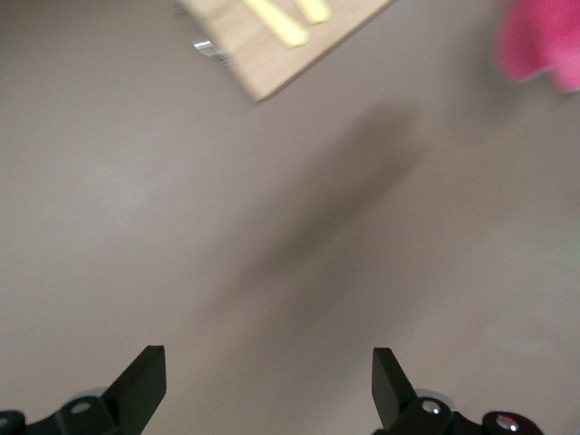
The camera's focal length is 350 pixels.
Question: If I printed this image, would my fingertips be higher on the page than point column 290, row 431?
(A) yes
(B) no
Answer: (A)

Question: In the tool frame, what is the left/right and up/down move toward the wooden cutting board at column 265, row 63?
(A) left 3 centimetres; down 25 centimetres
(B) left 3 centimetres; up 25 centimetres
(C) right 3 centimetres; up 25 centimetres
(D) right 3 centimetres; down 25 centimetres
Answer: (B)

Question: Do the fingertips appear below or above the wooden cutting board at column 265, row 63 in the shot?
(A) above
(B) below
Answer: (B)

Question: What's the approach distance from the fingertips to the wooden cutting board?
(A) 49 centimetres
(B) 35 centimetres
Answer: (B)

